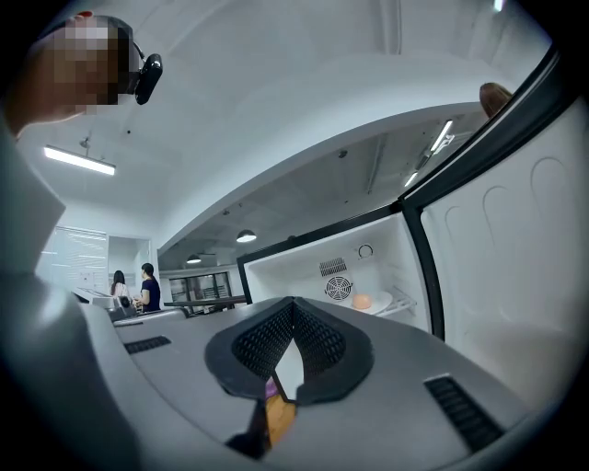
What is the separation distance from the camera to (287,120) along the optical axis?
134.9 cm

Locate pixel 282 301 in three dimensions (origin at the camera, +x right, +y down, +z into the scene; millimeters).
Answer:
(-10, 54, 101)

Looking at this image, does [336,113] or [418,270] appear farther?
[336,113]

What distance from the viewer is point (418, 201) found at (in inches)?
6.43

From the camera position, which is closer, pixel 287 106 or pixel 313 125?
pixel 313 125

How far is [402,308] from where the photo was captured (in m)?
0.237

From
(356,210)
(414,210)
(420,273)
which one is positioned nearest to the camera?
(414,210)

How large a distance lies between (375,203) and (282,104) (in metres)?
4.488

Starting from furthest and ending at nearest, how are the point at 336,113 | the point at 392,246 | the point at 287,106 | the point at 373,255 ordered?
the point at 287,106, the point at 336,113, the point at 373,255, the point at 392,246

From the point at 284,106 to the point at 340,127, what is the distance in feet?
2.852

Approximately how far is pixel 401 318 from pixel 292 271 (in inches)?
15.43

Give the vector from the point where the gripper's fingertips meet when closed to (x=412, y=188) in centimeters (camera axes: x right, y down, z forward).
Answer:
(18.6, -12.0, 6.5)

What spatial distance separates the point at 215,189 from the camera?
163.0cm

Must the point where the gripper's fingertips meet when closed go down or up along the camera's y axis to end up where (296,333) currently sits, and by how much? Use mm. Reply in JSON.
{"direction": "down", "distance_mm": 27}

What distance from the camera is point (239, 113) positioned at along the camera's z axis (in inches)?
66.47

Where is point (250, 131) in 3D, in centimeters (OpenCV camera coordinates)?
(-58.7, -131.5, 154.4)

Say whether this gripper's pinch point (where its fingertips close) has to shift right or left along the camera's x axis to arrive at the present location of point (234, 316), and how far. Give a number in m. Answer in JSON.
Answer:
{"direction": "left", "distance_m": 0.029}

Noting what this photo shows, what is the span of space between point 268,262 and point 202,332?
0.288 meters

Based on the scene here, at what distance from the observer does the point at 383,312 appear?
254 millimetres

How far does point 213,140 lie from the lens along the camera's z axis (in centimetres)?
184.8

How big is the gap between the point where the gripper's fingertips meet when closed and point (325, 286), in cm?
39.2

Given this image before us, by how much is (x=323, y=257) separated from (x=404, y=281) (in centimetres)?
25.9

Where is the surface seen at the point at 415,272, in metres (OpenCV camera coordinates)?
(0.229, 0.079, 0.213)

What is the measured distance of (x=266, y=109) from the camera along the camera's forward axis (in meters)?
1.500

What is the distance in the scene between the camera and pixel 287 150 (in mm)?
1275

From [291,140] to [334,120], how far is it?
0.482m

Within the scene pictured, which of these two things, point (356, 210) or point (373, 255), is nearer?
point (373, 255)
